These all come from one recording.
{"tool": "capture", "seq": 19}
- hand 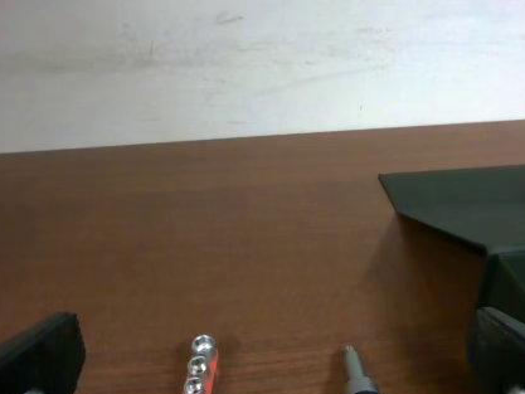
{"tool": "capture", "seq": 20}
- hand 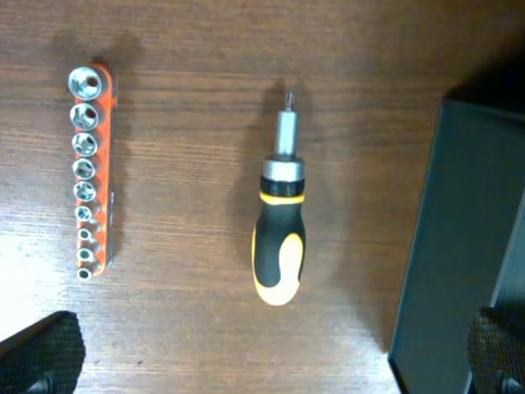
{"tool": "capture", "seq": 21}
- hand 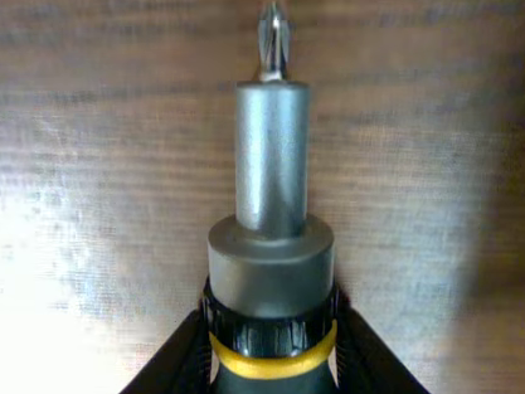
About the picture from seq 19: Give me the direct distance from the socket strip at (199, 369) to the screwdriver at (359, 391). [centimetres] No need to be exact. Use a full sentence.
The direct distance between the socket strip at (199, 369) and the screwdriver at (359, 391) works out to 10 centimeters.
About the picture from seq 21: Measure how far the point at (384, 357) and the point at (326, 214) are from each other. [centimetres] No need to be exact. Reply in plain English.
Straight-line distance, the point at (384, 357) to the point at (326, 214): 3 centimeters.
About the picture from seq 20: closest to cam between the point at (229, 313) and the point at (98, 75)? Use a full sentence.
Between the point at (229, 313) and the point at (98, 75), the one more in the foreground is the point at (98, 75).
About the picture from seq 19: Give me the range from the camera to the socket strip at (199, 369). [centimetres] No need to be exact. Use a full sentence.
Along the camera's viewing axis, the socket strip at (199, 369) is 26 centimeters out.
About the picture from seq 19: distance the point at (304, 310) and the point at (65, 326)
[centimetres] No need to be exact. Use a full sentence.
The distance from the point at (304, 310) to the point at (65, 326) is 25 centimeters.
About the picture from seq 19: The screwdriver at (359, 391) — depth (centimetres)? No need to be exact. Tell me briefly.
The screwdriver at (359, 391) is at a depth of 24 centimeters.
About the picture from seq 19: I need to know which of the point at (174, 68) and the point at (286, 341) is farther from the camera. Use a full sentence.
Of the point at (174, 68) and the point at (286, 341), the more distant from the viewpoint is the point at (174, 68).
